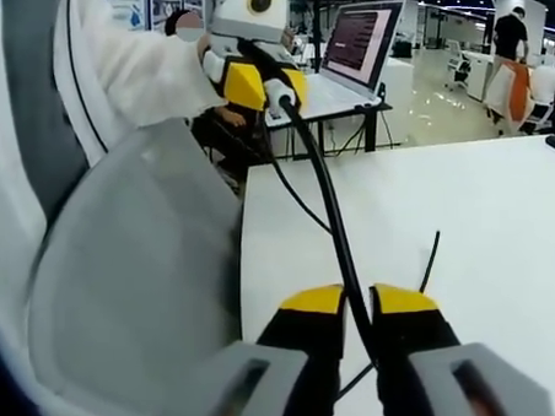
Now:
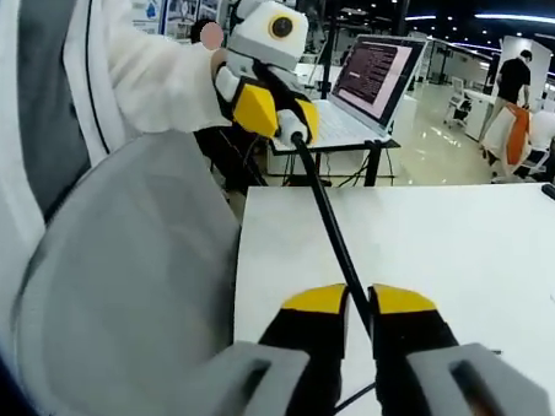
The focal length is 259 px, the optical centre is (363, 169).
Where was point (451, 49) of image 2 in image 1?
[444, 13]
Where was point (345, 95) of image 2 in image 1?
[334, 66]
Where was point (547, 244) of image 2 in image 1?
[554, 195]
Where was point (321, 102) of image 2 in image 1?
[312, 76]
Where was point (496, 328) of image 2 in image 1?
[505, 282]
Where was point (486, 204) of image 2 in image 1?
[489, 158]
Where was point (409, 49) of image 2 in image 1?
[388, 12]
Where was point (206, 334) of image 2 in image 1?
[218, 312]
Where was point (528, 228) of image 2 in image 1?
[533, 180]
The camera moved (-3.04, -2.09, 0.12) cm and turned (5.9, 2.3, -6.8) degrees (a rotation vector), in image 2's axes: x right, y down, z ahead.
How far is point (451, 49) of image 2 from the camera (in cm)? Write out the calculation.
Match in image 1: (444, 13)
Lens distortion: too large to triangulate
Estimated depth ≈ 502.7 cm
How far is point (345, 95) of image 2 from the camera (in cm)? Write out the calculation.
Match in image 1: (334, 66)
Lens distortion: too large to triangulate
Estimated depth ≈ 74.7 cm
